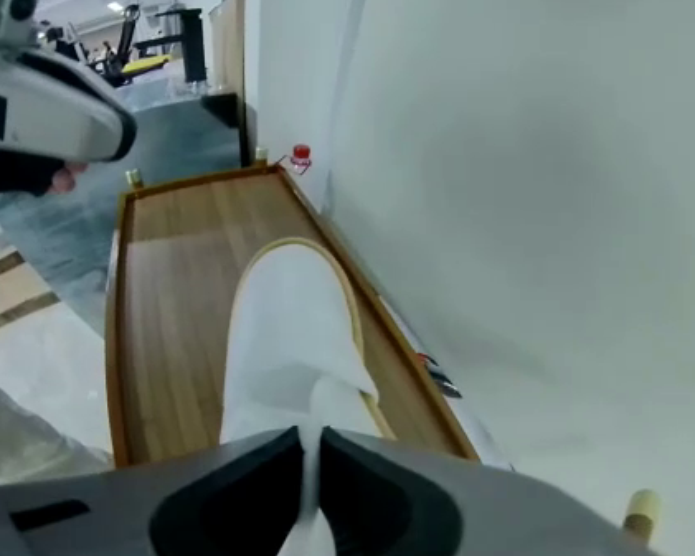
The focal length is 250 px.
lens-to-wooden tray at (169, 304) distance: 23.8 cm
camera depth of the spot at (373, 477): 6.7 cm
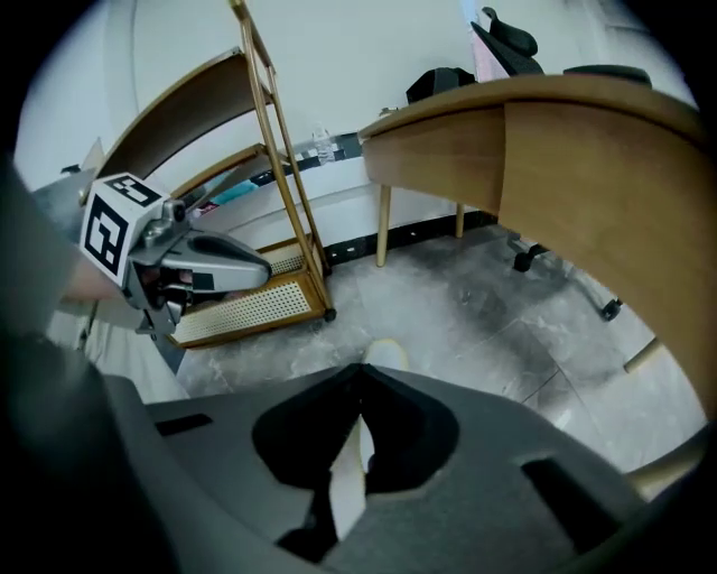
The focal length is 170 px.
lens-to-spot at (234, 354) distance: 47.1 cm
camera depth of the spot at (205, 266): 11.9 cm
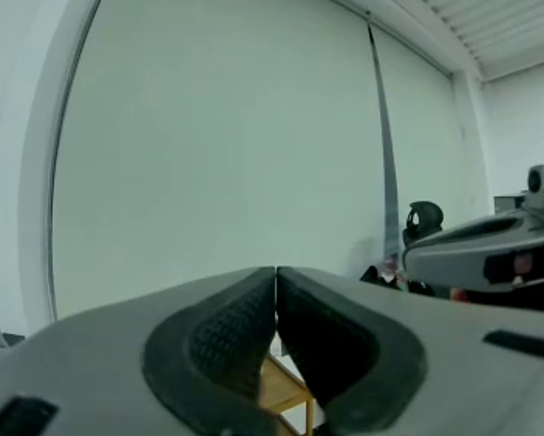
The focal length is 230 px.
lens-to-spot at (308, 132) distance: 113.5 cm
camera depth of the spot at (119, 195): 72.3 cm
